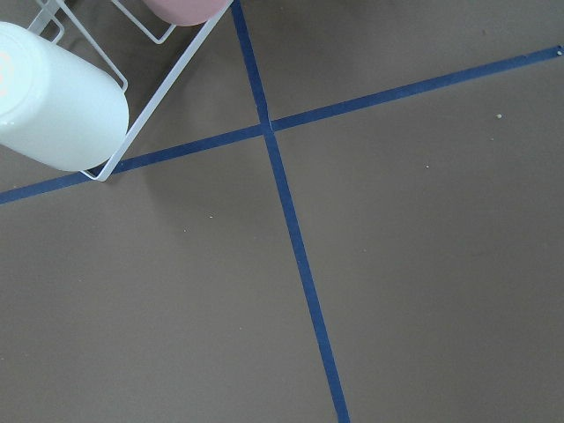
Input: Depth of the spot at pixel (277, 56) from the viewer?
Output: about 36.2 cm
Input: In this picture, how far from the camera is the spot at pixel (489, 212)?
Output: about 35.2 cm
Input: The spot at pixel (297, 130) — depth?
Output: about 35.9 cm
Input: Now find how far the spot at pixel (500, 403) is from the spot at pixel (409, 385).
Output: about 7.8 cm
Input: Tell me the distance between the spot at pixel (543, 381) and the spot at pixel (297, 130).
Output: about 30.0 cm
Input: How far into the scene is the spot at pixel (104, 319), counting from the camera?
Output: about 35.7 cm
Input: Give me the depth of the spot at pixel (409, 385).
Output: about 34.9 cm
